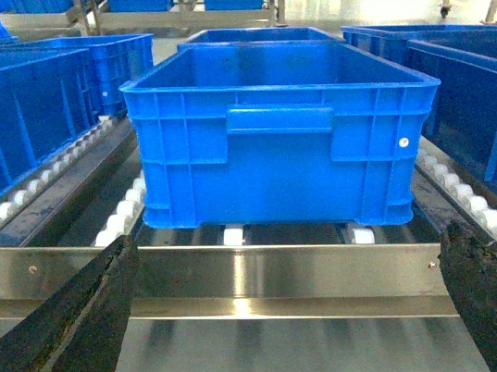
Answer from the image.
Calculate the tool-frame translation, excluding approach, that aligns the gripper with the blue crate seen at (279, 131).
0.017 metres right, 0.073 metres down
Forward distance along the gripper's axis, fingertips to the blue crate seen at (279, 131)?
around 0.253 metres
